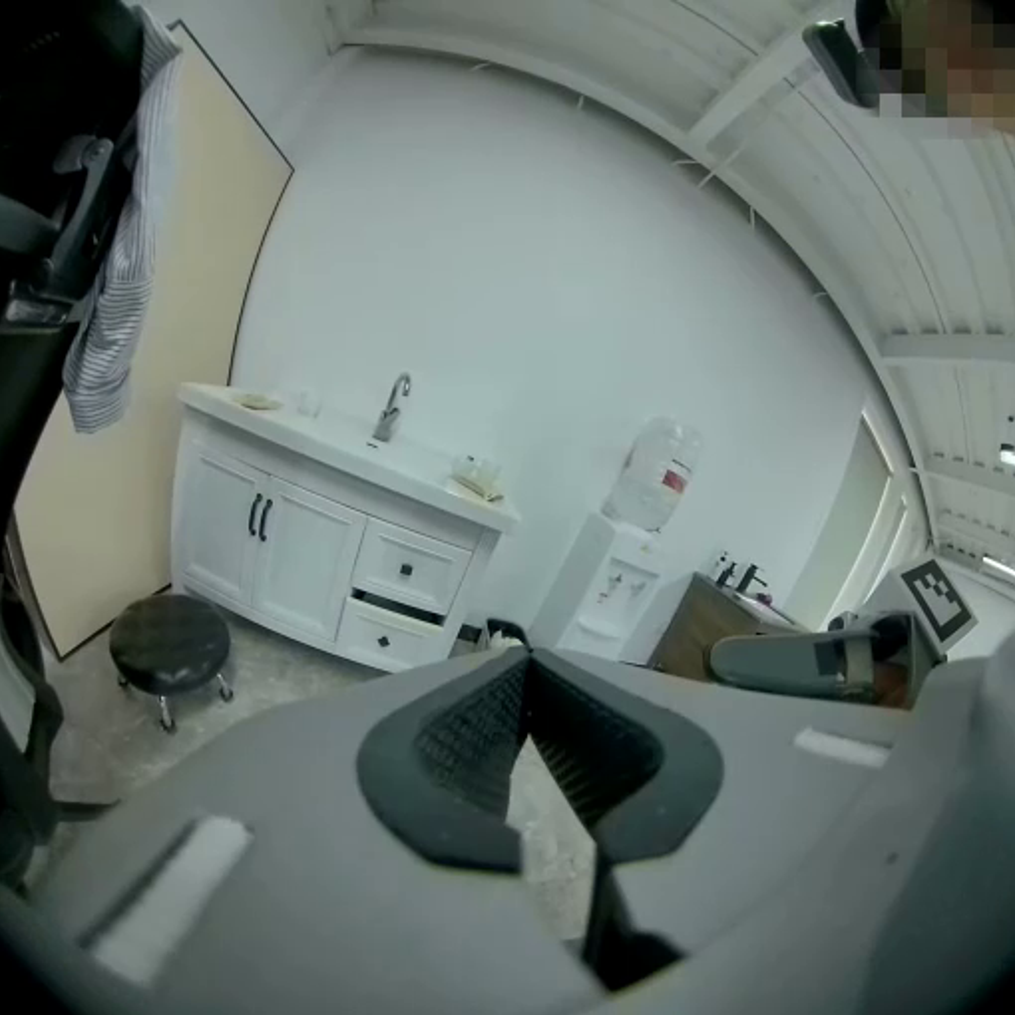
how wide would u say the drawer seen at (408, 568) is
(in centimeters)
approx. 27.4 centimeters
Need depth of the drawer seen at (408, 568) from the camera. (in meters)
approx. 0.763 meters
